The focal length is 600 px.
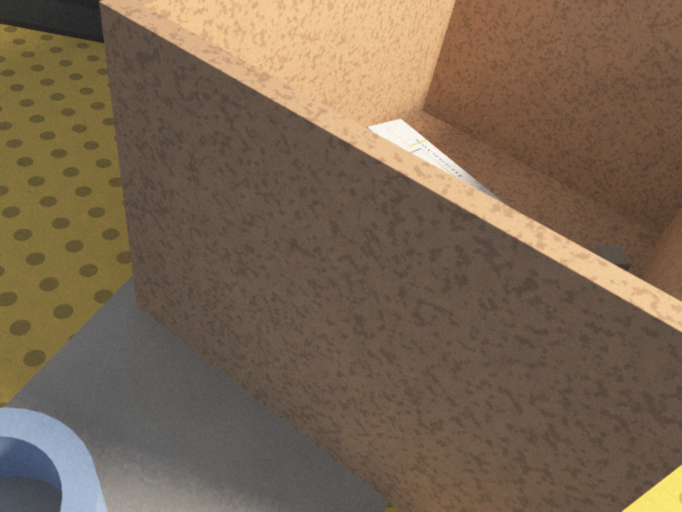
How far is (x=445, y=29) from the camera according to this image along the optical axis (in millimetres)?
597

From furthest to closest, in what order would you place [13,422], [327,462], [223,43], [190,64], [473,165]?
[473,165]
[327,462]
[223,43]
[13,422]
[190,64]

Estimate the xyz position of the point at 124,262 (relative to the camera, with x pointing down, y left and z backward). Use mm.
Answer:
(5, 163, -456)

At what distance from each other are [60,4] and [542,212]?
1.881 ft

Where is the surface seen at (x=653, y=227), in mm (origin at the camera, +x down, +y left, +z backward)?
(-27, -301, -582)

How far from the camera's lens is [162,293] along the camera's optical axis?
15.53 inches

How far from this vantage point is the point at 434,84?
0.64 metres

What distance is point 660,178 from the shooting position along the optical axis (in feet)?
1.82

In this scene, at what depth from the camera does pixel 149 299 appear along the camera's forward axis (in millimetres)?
411

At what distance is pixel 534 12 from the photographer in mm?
542

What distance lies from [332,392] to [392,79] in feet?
1.08

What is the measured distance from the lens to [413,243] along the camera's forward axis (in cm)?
23.8

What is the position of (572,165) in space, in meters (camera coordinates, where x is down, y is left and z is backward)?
(-0.090, -0.229, -0.597)

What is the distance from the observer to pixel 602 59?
0.53 m

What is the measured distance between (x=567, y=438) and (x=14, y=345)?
33.8cm

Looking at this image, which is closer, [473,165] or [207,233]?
[207,233]

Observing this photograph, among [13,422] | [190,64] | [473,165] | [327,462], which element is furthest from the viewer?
[473,165]

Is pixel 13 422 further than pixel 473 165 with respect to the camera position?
No

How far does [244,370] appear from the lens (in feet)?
1.26

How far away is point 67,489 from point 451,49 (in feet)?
1.68

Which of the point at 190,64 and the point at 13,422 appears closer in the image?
the point at 190,64

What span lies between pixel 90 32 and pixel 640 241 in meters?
0.60

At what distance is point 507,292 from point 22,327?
12.98 inches
